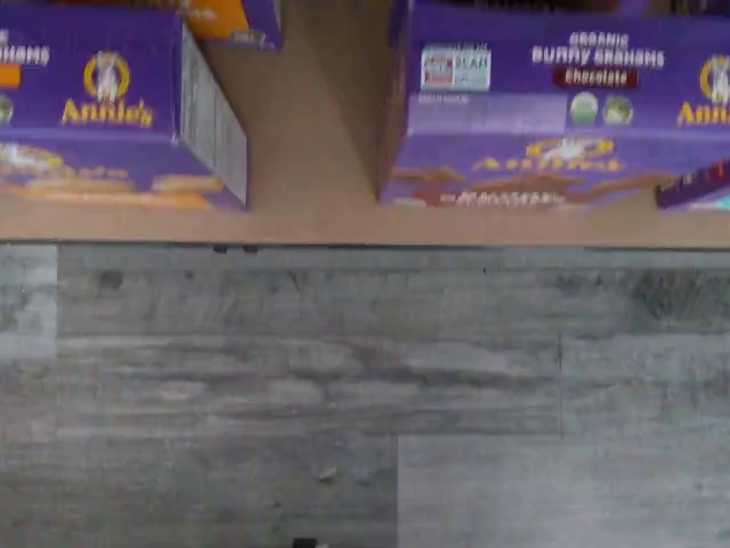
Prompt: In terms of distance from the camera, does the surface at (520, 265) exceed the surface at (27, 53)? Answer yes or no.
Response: yes

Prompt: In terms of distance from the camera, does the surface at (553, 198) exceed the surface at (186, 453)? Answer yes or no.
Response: no

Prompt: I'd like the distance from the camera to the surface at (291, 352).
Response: 51.1 cm

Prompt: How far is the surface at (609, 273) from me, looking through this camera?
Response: 52.6 cm

